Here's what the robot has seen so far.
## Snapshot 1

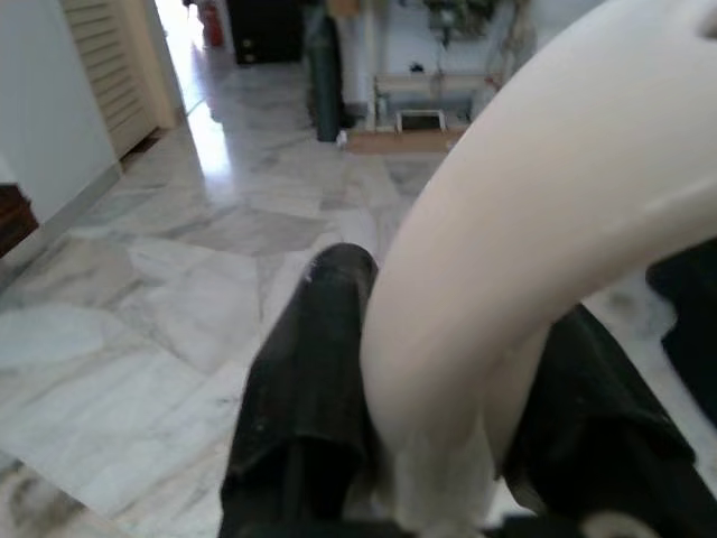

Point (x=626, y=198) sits 0.06m from the camera.
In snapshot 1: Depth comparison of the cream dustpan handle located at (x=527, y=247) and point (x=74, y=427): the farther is point (x=74, y=427).
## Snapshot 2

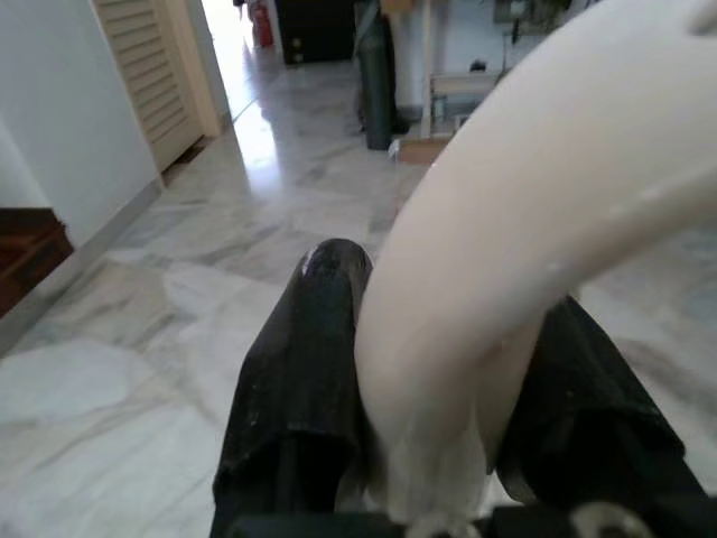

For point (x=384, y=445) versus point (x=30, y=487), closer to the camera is point (x=384, y=445).
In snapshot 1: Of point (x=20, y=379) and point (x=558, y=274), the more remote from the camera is point (x=20, y=379).
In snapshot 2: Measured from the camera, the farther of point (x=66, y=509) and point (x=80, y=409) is point (x=80, y=409).
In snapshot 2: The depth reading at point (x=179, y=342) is 1.17m.
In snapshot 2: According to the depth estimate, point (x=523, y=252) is 0.06m from the camera.
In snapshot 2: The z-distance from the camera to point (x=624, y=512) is 0.07m.
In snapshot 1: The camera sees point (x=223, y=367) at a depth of 1.09m.
